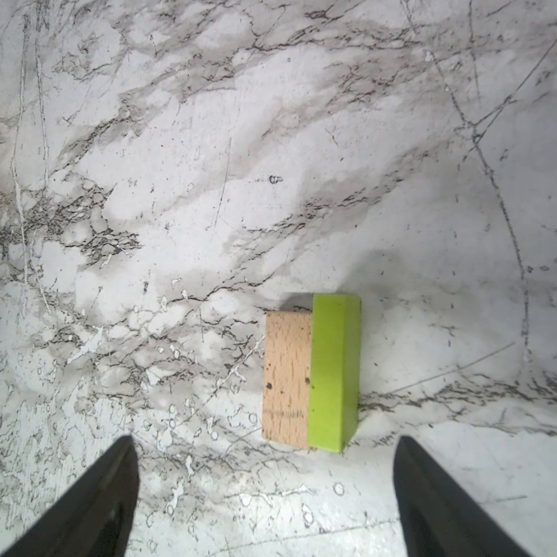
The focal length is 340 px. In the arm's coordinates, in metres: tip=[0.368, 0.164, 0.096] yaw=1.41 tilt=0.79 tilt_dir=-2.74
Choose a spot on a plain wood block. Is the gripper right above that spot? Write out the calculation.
Plain wood block: pixel (287, 324)
Where the gripper would land: (325, 414)
Error right in the image ≈ -0.024 m
Error up in the image ≈ 0.035 m
Image right, in the arm's axes = (cos(yaw), sin(yaw)) = (cos(1.41), sin(1.41)) = (0.160, 0.987)
Image up, in the arm's axes = (-sin(yaw), cos(yaw)) = (-0.987, 0.160)
Move = error right × image right + error up × image up = -0.024 × (0.160, 0.987) + 0.035 × (-0.987, 0.160) = (-0.038, -0.018) m
Goal = tip + move = (0.368, 0.164) + (-0.038, -0.018) = (0.330, 0.146) m
Length of the move = √((-0.038)² + (-0.018)²) = 0.042 m
Lined up (within 0.02 m)? 0.042 ≥ 0.02, so no
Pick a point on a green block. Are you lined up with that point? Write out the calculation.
Green block: pixel (334, 369)
Where the gripper would land: (325, 414)
Error right in the image ≈ 0.004 m
Error up in the image ≈ 0.017 m
Image right, in the arm's axes = (cos(yaw), sin(yaw)) = (cos(1.41), sin(1.41)) = (0.160, 0.987)
Image up, in the arm's axes = (-sin(yaw), cos(yaw)) = (-0.987, 0.160)
Move = error right × image right + error up × image up = 0.004 × (0.160, 0.987) + 0.017 × (-0.987, 0.160) = (-0.016, 0.007) m
Goal = tip + move = (0.368, 0.164) + (-0.016, 0.007) = (0.352, 0.171) m
Length of the move = √((-0.016)² + 0.007²) = 0.017 m
Lined up (within 0.02 m)? 0.017 < 0.02, so yes
